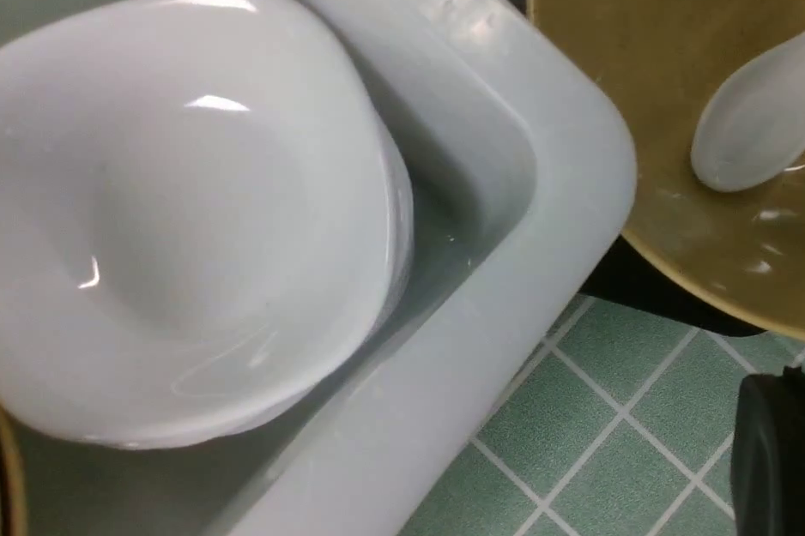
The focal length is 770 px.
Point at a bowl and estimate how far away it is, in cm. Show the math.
Position in the image: (187, 187)
Edge pixels: (118, 3), (235, 431)
Size in pixels = √((235 − 118)² + (431 − 3)²) = 444 px
Physical size ≈ 12.8 cm
Depth = focal length × physical size ÷ size in pixels = 770 × 12.8 ÷ 444 = 22.2 cm
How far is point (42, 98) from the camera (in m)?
0.230
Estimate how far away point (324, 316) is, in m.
0.220
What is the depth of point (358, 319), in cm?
21.2
